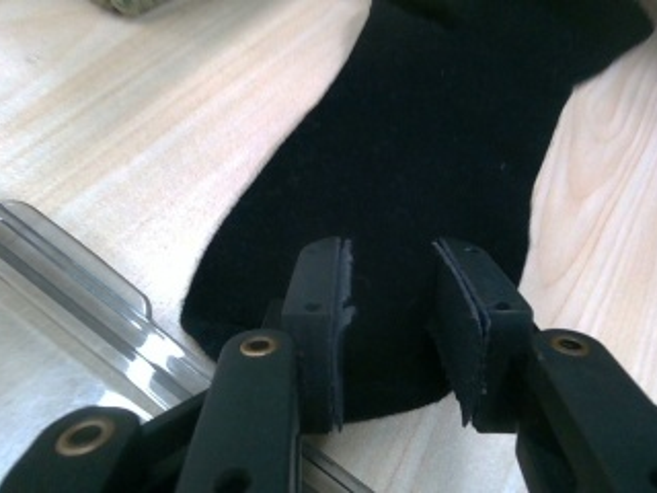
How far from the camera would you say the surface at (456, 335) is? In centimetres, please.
The depth is 8.2 cm.
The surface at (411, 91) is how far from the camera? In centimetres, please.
It's roughly 15.8 cm from the lens.
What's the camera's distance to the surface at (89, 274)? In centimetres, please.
It's about 10.7 cm away.
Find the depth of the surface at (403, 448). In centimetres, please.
10.6 cm from the camera.
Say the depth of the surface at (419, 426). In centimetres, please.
About 10.9 cm from the camera.
